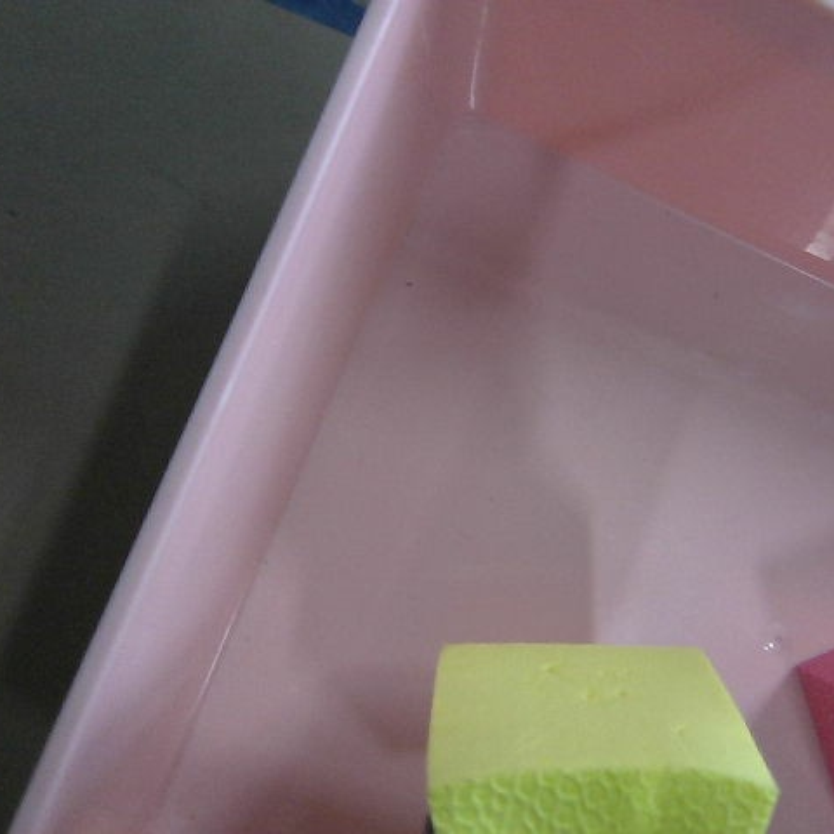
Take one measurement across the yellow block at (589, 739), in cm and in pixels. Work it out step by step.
Actual span ≈ 6.1 cm
Endpoints: (430, 739), (753, 739)
Apparent span = 753 - 430 = 323 px
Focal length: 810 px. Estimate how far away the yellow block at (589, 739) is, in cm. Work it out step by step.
Distance = focal length × actual span / apparent span = 810 × 6.1 / 323 = 15.3 cm
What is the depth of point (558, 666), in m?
0.174
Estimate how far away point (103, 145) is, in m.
0.222
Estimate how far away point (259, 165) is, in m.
0.229
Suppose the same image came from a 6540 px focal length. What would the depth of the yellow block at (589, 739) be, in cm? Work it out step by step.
Distance = focal length × actual span / apparent span = 6540 × 6.1 / 323 = 123.5 cm
